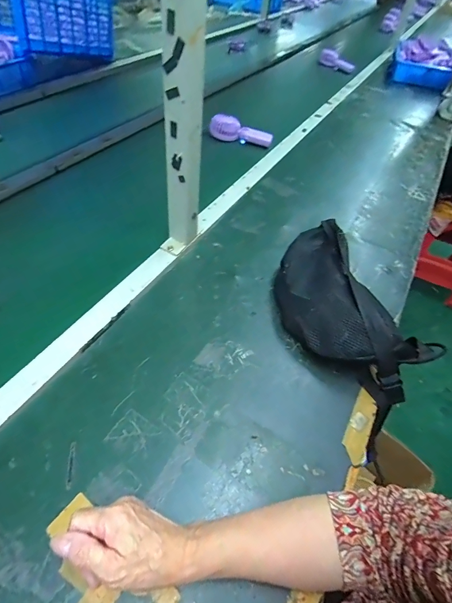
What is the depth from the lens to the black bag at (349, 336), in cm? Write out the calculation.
Edges: (277, 269), (386, 483)
Real span parallel to the image plane: about 37.1 cm
Apparent span = sqrt((386 - 277)^2 + (483 - 269)^2) = 240 px
Focal length: about 330 px
Distance from the camera = focal length * real span / apparent span = 330 * 37.1 / 240 = 51.0 cm
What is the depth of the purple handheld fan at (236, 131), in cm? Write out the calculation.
Edges: (209, 124), (273, 139)
Real span parallel to the image plane: about 18.9 cm
Apparent span = sqrt((273 - 209)^2 + (139 - 124)^2) = 66 px
Distance from the camera = focal length * real span / apparent span = 330 * 18.9 / 66 = 94.5 cm
